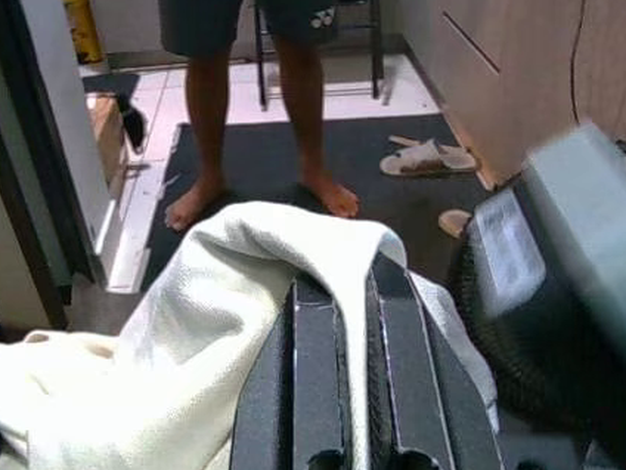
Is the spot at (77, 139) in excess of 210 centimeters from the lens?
No

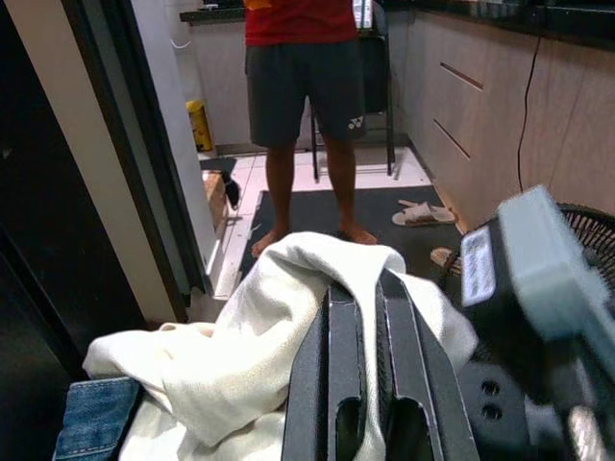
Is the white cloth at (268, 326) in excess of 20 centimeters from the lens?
No

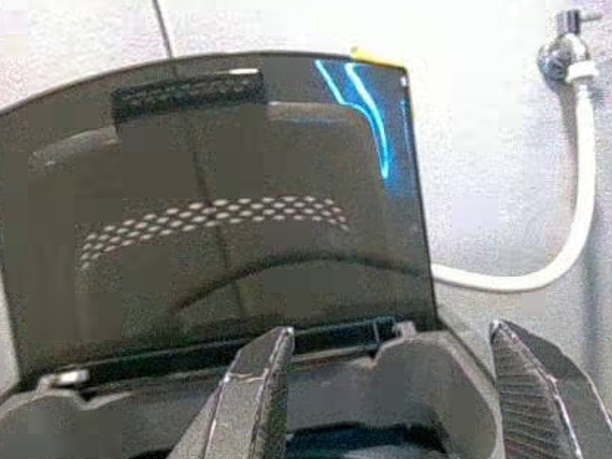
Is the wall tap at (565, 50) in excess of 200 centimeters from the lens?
No

